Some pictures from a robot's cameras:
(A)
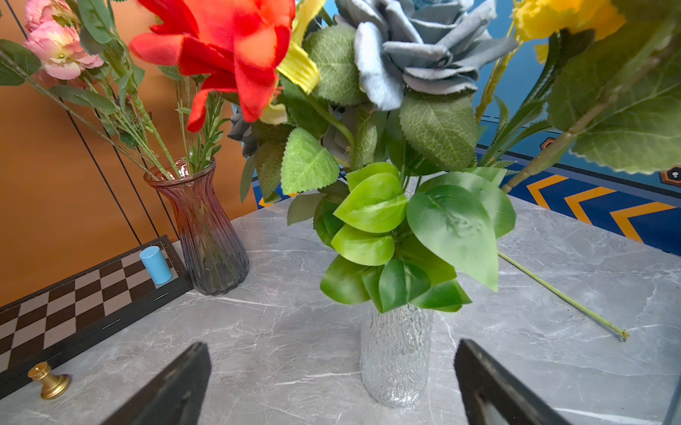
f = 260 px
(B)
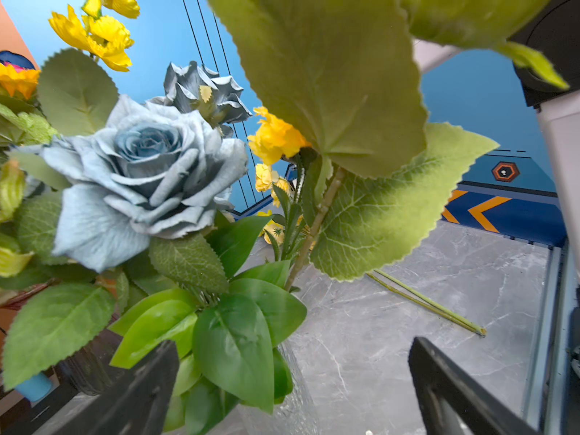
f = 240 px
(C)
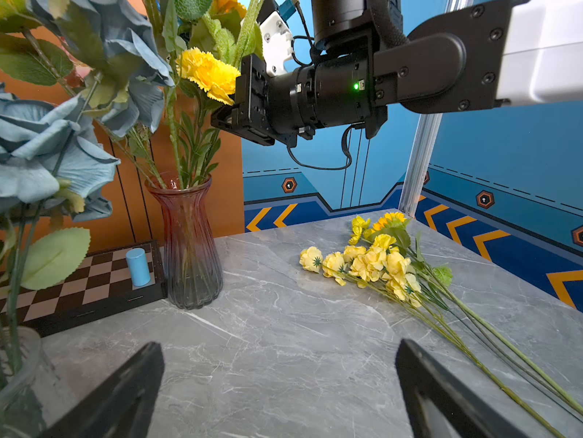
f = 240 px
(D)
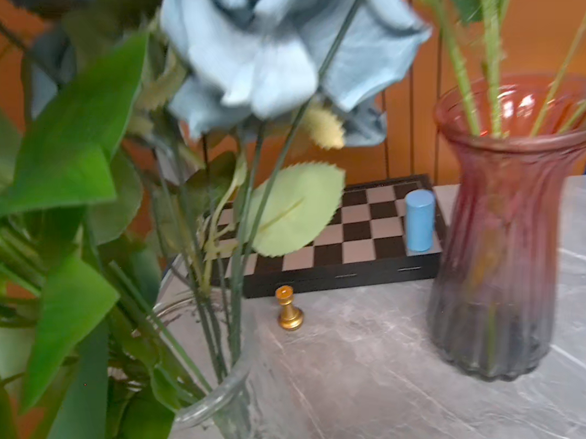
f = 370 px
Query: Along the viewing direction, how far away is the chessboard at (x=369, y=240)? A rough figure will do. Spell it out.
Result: seventeen inches
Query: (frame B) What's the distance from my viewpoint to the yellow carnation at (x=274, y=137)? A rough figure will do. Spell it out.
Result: five inches
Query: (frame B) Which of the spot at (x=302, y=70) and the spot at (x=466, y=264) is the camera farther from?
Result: the spot at (x=466, y=264)
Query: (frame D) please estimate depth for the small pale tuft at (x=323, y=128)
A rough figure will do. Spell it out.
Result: five inches
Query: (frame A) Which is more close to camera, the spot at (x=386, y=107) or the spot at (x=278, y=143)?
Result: the spot at (x=386, y=107)
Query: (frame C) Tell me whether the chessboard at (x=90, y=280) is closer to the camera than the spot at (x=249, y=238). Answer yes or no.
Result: yes
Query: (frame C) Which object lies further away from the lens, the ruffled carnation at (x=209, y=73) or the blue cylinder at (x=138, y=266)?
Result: the blue cylinder
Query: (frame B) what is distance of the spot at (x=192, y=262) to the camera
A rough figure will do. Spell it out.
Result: five inches
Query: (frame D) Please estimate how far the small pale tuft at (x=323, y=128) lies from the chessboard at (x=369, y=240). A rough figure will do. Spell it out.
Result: twelve inches
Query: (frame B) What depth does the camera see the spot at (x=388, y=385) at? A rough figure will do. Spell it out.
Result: thirteen inches
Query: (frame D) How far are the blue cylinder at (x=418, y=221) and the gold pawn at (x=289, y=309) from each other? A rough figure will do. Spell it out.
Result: six inches
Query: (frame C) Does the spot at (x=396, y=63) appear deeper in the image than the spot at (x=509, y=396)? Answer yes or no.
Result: no
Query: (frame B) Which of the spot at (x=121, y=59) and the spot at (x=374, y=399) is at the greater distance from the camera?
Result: the spot at (x=374, y=399)
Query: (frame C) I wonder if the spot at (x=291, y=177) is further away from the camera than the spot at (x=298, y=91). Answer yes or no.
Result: yes
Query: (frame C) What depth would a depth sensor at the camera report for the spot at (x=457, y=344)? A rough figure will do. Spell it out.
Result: sixteen inches
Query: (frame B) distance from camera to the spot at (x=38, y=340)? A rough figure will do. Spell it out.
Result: five inches
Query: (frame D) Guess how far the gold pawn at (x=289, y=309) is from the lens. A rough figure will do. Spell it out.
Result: sixteen inches
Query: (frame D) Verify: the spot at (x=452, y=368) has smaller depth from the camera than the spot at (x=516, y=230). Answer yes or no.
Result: no
